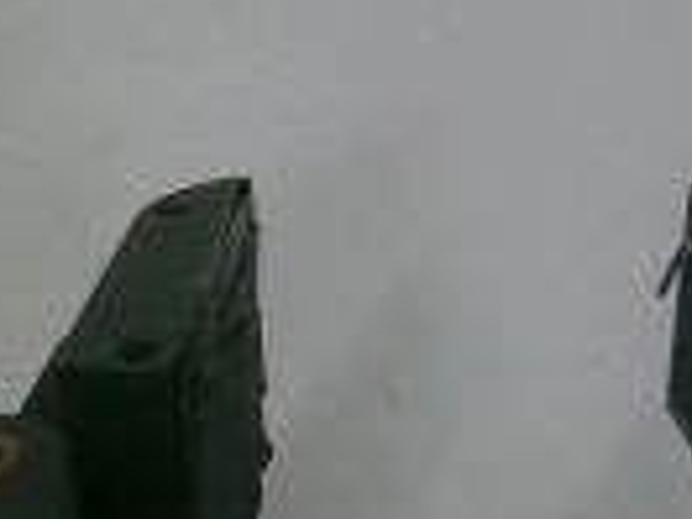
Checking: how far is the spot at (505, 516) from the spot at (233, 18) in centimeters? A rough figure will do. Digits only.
8
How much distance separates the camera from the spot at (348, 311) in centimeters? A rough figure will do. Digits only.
16
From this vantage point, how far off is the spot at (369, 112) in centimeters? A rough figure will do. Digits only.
17
